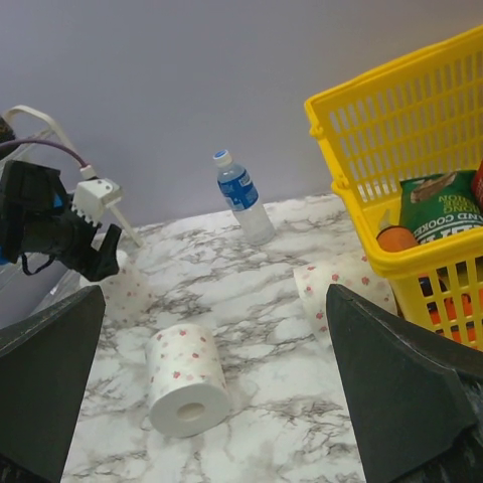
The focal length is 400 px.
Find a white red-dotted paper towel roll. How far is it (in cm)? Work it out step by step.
Pixel: (188, 399)
Edge pixels: (169, 328), (195, 433)
Span in pixels = √((195 - 169)² + (433 - 328)²) = 108 px
Actual span ≈ 15.0 cm
Depth = focal length · actual span / span in pixels = 400 · 15.0 / 108 = 55.6 cm
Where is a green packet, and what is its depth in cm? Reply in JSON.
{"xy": [441, 208], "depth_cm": 57.0}
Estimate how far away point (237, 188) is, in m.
0.75
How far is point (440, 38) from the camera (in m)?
0.64
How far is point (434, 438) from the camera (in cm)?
7.2
